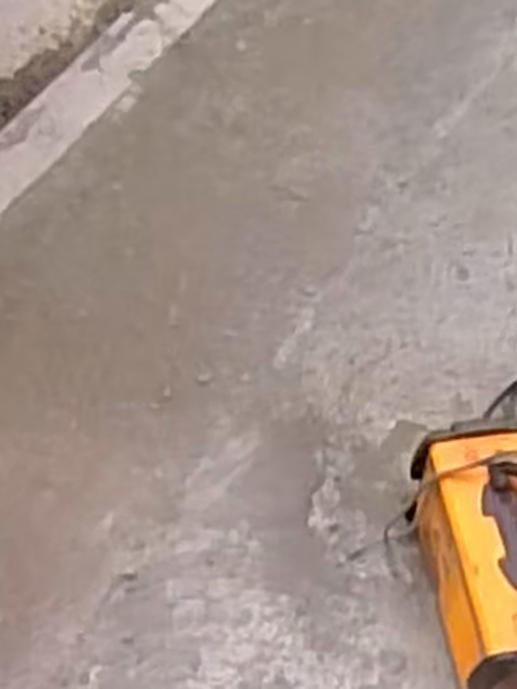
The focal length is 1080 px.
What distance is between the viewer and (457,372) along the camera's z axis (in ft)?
4.822

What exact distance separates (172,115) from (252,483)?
27.18 inches

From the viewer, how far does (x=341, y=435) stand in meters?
1.421

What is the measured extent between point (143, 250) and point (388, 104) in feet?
1.632

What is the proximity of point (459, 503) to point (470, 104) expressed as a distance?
0.867 meters

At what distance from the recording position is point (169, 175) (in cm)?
171.6

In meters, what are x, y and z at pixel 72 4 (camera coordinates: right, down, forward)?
(-0.397, -0.724, 2.265)

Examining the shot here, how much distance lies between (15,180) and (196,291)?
379 millimetres

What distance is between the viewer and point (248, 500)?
4.488ft

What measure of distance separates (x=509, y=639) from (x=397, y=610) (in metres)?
0.238

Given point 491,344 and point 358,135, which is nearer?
point 491,344

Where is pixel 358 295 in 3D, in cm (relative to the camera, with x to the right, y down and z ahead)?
(14.4, -7.1, 156.3)

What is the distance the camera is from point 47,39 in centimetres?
219.7

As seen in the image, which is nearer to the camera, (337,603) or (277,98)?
(337,603)

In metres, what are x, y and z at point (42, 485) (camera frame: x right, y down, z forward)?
(-0.278, 0.182, 1.381)

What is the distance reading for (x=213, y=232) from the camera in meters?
1.653

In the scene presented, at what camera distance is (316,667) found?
1.232 m

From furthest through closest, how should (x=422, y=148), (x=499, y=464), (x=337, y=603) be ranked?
(x=422, y=148)
(x=337, y=603)
(x=499, y=464)

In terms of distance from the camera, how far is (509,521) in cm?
112.2

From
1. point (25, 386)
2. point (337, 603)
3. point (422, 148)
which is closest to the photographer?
point (337, 603)

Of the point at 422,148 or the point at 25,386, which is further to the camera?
the point at 422,148

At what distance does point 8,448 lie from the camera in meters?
1.411

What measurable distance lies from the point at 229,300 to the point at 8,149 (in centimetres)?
48.3
